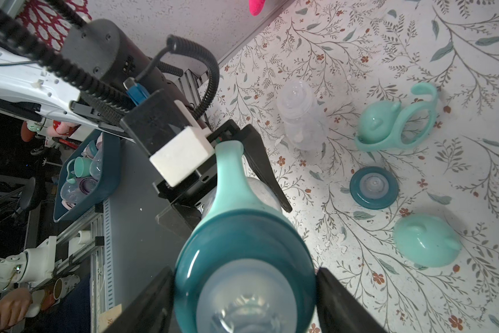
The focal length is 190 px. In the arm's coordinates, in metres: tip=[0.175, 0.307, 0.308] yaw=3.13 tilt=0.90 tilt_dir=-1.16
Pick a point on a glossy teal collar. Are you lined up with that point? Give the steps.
Glossy teal collar: pixel (239, 237)
Where the gripper would land if lowered vertically: (246, 280)
Offset right in the picture ≈ 0.009 m (as if seen from straight overhead; perspective puts the point's pixel left of the landing spot)
Offset up in the picture ≈ 0.018 m
Picture right, in the arm's axes = (cos(yaw), sin(yaw)) = (cos(3.13), sin(3.13)) = (-1.000, 0.012)
Picture up, in the arm's axes = (-sin(yaw), cos(yaw)) = (-0.012, -1.000)
Move = offset right × picture right + offset up × picture up = 0.009 × (-1.000, 0.012) + 0.018 × (-0.012, -1.000) = (-0.009, -0.018) m
New position = tip + move = (0.175, 0.307) + (-0.009, -0.018) = (0.166, 0.289) m
Distance to move = √((-0.009)² + (-0.018)²) = 0.02012 m
Lined up (within 0.02 m)? 0.02012 ≥ 0.02, so no
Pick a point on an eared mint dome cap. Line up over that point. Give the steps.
Eared mint dome cap: pixel (381, 122)
Where the gripper would land if lowered vertically: (246, 280)
Offset right in the picture ≈ 0.115 m
Offset up in the picture ≈ 0.184 m
Picture right, in the arm's axes = (cos(yaw), sin(yaw)) = (cos(3.13), sin(3.13)) = (-1.000, 0.012)
Picture up, in the arm's axes = (-sin(yaw), cos(yaw)) = (-0.012, -1.000)
Move = offset right × picture right + offset up × picture up = 0.115 × (-1.000, 0.012) + 0.184 × (-0.012, -1.000) = (-0.117, -0.183) m
New position = tip + move = (0.175, 0.307) + (-0.117, -0.183) = (0.058, 0.124) m
Distance to move = √((-0.117)² + (-0.183)²) = 0.217 m
Lined up to begin with (within 0.02 m)? 0.217 ≥ 0.02, so no
